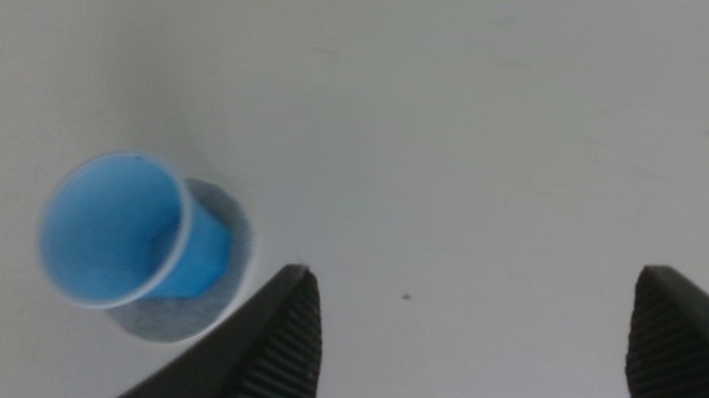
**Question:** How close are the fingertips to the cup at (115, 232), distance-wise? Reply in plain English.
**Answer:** The gap between the jaw tips and the cup at (115, 232) is about 11.5 inches.

